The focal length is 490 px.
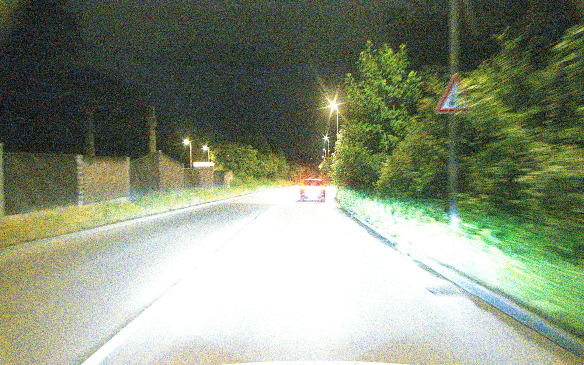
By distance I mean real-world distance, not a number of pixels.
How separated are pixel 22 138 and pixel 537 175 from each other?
42688mm

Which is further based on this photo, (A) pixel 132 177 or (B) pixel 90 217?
(A) pixel 132 177

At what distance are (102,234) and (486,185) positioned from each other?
997 cm

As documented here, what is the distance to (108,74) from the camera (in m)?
76.5

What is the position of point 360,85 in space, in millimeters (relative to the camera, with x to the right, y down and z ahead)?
(2508, -3508, 19214)

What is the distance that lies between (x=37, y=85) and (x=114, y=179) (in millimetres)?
35644

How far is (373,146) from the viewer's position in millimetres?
21624

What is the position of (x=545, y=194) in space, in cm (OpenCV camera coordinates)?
(333, 19, 658)

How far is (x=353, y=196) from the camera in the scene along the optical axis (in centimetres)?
2306

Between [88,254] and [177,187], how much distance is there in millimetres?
16413

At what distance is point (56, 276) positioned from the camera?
7708mm

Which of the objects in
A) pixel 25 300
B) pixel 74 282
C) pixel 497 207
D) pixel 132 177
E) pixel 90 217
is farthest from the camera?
pixel 132 177

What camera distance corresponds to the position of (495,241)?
781cm

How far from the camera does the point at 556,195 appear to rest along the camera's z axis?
706 centimetres

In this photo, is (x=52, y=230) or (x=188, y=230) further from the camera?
(x=188, y=230)

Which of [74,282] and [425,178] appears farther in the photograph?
[425,178]

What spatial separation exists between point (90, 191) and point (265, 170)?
48.5m

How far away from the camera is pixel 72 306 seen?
5.95m

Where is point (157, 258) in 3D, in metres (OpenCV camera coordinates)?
(-2.67, 1.45, 9.44)

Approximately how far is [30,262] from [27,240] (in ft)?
6.61

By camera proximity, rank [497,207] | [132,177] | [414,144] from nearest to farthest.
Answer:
[497,207]
[414,144]
[132,177]

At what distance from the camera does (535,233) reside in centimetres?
674

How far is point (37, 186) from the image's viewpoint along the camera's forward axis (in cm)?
1315
